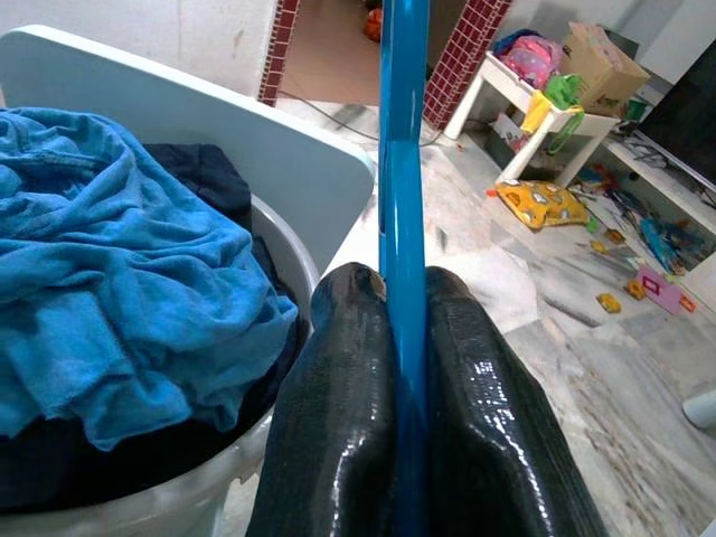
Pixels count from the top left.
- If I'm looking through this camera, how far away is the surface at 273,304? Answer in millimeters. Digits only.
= 307
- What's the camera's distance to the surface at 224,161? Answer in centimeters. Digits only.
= 43.5
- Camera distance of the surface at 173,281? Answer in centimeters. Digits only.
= 25.1
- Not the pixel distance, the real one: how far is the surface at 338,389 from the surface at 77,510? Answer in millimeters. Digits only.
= 221
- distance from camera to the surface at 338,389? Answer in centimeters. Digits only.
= 6.1
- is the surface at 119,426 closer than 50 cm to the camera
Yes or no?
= Yes.
